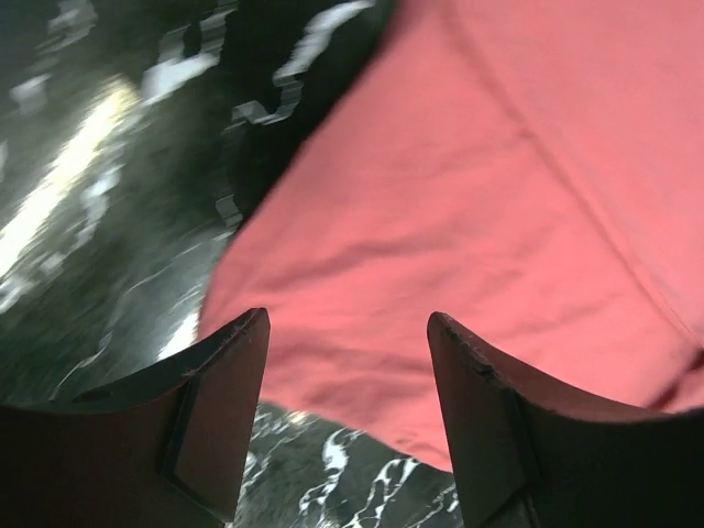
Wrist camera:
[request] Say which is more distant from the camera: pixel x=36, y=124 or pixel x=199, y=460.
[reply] Pixel x=36, y=124
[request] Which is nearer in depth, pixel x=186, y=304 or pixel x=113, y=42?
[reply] Pixel x=113, y=42
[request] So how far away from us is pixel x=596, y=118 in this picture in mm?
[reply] 245 millimetres
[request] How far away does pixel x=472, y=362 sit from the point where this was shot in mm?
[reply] 100 millimetres
